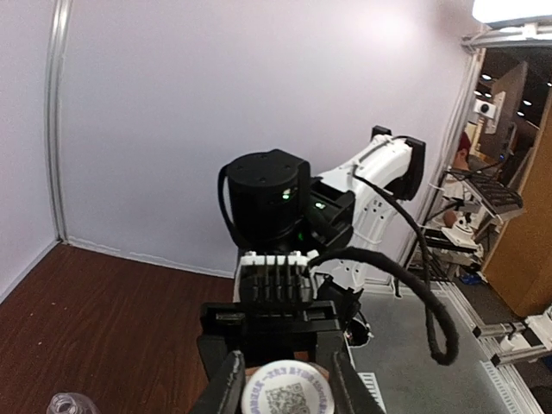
> If x increases rightward in the image, is the image x of the white cap located at column 286, row 385 minus the image x of the bottle located at column 65, row 403 negative or positive?
positive
> Compared with the white cap located at column 286, row 385, which side edge of the frame is the bottle located at column 65, row 403 farther from, right or left?
right
> If the white cap located at column 286, row 385 and the bottle located at column 65, row 403 were slid sideways until both sat on one line of sight from the camera, which would block the view of the other, the bottle located at column 65, row 403 or the white cap located at column 286, row 385?
the white cap
